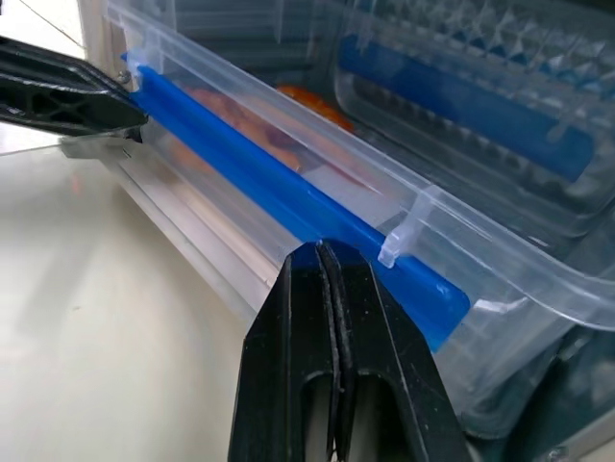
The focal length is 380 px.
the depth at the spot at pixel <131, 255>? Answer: 20.5 centimetres
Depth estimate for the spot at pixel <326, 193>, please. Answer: 11.1 centimetres
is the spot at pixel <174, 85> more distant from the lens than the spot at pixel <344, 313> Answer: yes
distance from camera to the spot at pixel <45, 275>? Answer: 18.5 centimetres
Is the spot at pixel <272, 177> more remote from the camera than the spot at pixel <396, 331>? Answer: yes
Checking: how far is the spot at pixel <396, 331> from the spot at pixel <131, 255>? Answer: 17.8 centimetres
